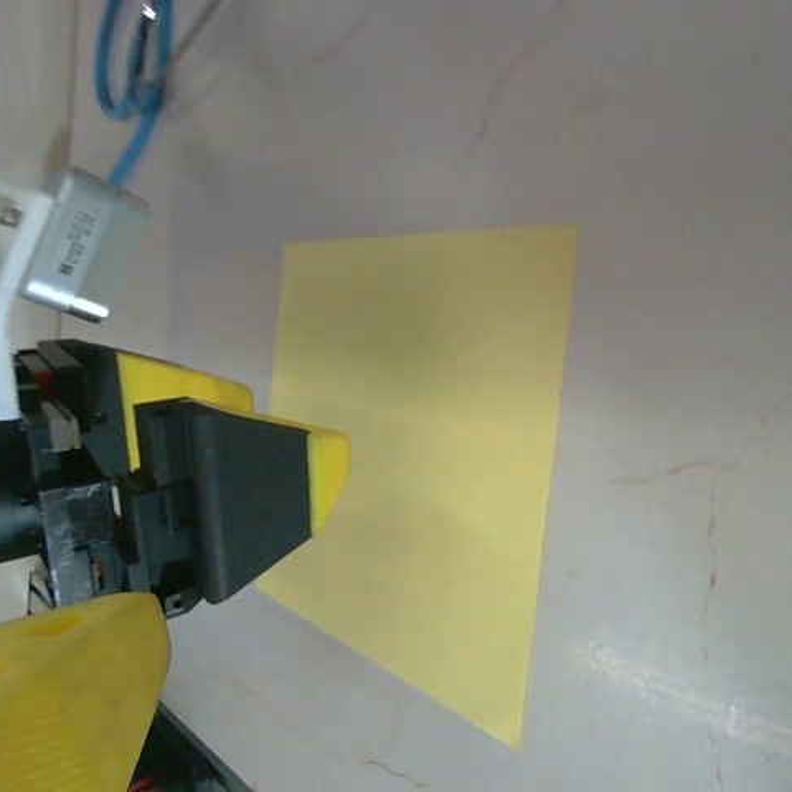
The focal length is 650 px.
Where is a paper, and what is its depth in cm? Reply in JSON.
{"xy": [419, 345], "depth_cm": 28.3}
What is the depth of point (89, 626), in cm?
7.9
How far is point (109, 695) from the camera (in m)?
0.082
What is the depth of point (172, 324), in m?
0.458
